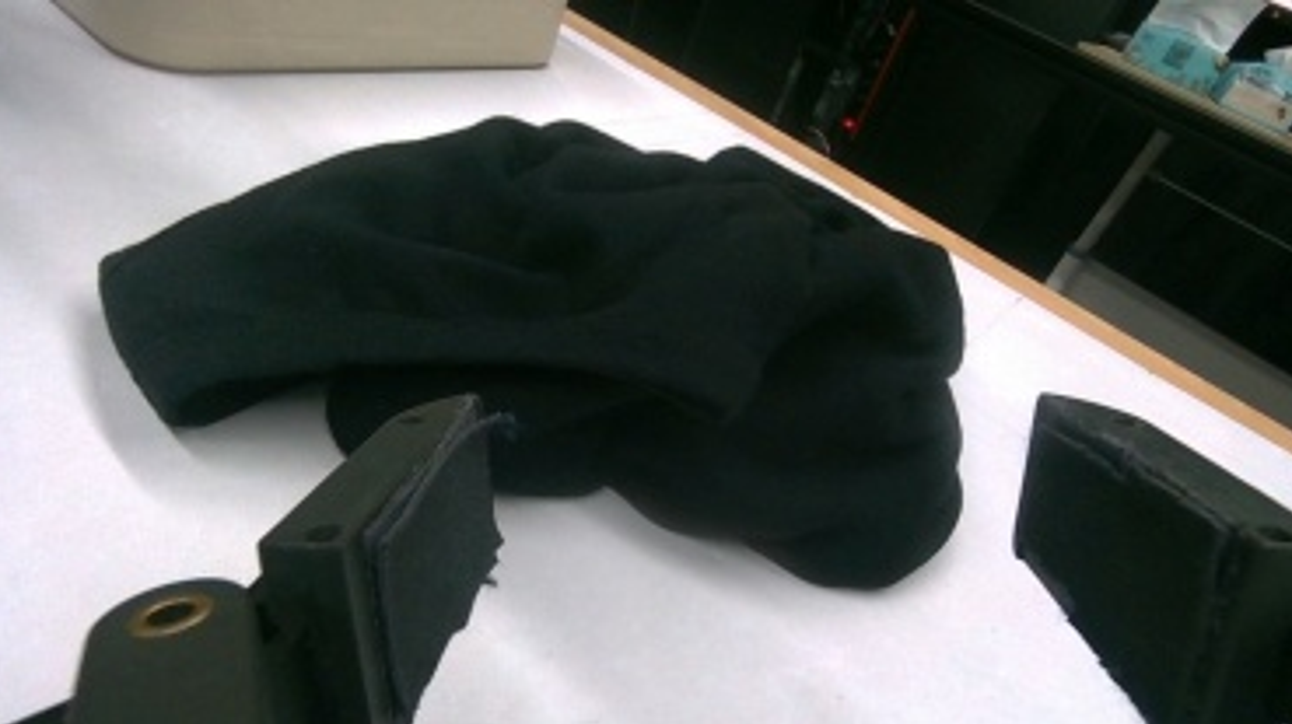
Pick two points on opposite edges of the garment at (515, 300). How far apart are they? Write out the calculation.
Actual size ≈ 22.1 cm
Edge pixels: (187, 220), (955, 409)
Size in the image = √((955 - 187)² + (409 - 220)²) = 791 px
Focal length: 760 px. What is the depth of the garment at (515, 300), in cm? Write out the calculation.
Distance from the camera = focal length × actual size / size in the image = 760 × 22.1 / 791 = 21.2 cm
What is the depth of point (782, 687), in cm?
18.6
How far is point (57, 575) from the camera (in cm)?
15.2
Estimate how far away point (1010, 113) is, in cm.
146.5
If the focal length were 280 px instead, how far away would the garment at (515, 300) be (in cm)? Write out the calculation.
Distance from the camera = focal length × actual size / size in the image = 280 × 22.1 / 791 = 7.8 cm
